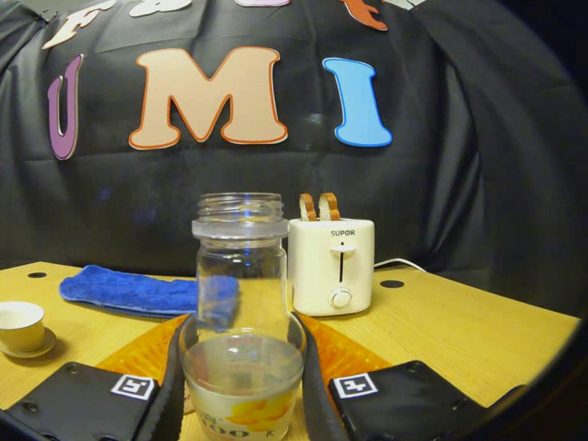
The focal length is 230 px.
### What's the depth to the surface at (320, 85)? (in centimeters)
The camera is 48.1 cm from the surface at (320, 85).

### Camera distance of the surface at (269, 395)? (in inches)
Depth: 2.9 in.

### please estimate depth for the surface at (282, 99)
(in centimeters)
Depth: 47.9 cm.

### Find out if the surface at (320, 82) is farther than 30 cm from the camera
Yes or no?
Yes

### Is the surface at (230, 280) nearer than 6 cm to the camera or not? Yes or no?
No

